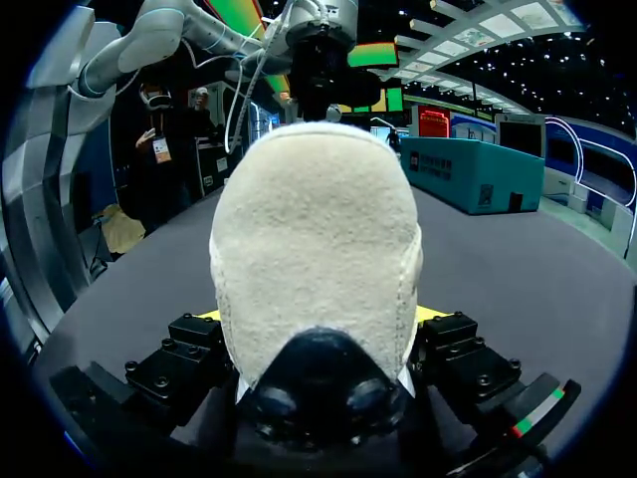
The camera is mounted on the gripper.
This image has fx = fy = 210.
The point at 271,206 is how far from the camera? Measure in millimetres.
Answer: It's 55 millimetres away.
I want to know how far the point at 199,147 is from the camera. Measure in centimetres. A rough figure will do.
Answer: The point at 199,147 sits about 166 centimetres away.
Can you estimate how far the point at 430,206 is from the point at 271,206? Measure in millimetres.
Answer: Roughly 397 millimetres.
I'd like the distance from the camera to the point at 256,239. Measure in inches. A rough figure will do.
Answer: Close to 2 inches.
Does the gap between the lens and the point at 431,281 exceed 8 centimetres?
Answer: Yep.
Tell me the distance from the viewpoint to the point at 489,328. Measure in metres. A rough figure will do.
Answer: The camera is 0.11 metres from the point at 489,328.
